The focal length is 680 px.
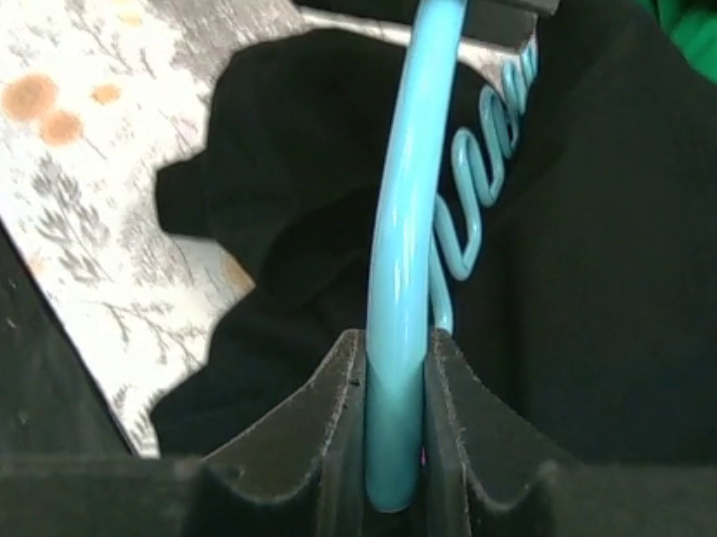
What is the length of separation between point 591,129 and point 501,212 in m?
0.036

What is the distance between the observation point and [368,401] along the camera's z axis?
0.418ft

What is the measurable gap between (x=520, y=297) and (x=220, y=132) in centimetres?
22.9

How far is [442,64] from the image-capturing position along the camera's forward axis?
0.145 m

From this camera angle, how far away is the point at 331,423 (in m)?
0.092

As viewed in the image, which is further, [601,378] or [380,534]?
[380,534]

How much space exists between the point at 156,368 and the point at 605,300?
0.280 metres

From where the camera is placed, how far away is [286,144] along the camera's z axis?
354 mm

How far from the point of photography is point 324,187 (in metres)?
0.347

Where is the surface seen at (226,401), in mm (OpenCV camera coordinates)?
(-61, 61, 319)

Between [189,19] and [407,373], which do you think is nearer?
[407,373]

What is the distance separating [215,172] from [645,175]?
0.238 metres

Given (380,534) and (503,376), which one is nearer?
(503,376)

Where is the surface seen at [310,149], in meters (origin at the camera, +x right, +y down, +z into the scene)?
(-0.024, -0.061, 0.351)

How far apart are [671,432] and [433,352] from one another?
134 millimetres

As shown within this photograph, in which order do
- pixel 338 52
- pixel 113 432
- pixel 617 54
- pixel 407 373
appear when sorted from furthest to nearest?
pixel 113 432, pixel 338 52, pixel 617 54, pixel 407 373

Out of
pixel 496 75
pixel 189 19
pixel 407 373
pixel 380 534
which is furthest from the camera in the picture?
pixel 189 19

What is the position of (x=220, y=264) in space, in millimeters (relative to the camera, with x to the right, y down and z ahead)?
(-84, -3, 424)

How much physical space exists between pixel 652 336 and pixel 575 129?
0.230 ft

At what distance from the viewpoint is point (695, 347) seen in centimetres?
21.4

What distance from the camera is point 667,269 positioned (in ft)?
0.675

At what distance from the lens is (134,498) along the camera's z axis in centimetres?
3.4

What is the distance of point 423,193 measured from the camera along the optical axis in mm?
134
